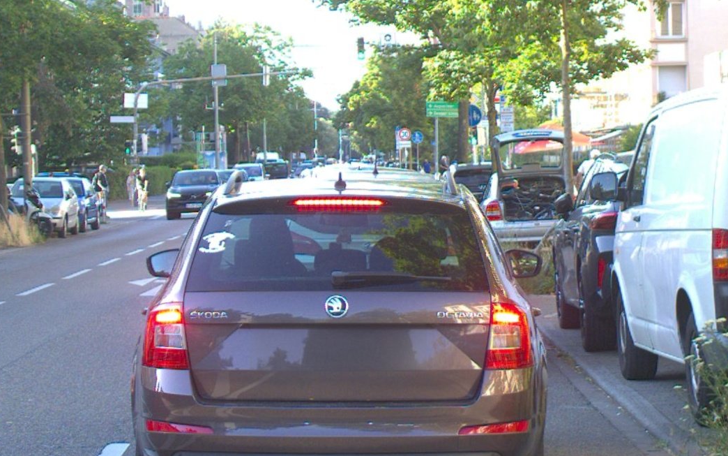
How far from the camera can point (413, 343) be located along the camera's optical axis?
9.15 meters

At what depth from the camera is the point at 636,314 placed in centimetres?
1695

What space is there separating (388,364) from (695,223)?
16.6 feet

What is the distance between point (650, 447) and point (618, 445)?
0.58ft

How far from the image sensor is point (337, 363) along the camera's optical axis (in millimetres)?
9076

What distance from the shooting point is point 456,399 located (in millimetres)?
9206

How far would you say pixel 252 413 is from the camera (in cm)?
920

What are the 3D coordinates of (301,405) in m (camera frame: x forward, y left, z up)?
(9.17, 0.24, -0.67)

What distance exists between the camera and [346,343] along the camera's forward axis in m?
9.17

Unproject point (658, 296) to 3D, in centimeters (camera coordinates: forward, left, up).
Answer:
(1538, -190, -44)

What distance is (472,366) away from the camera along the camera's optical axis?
9.19 m

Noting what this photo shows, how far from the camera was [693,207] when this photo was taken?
14.2 meters

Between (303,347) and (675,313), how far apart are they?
604cm

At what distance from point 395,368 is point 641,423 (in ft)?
19.2

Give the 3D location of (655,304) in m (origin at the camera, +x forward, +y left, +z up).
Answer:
(15.64, -1.91, -0.50)

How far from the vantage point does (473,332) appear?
9.19 metres

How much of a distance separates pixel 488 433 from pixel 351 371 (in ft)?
1.90
